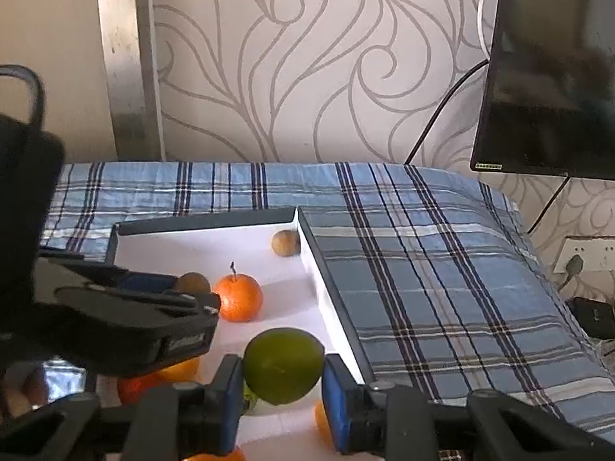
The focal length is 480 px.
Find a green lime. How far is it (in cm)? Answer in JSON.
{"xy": [284, 359], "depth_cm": 13.6}
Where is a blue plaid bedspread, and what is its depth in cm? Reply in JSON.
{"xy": [451, 301], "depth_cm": 39.1}
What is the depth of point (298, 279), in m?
0.41
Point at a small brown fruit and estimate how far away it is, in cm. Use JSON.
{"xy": [287, 240], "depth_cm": 43.1}
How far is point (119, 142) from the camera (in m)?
0.62
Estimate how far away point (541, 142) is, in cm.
60.5
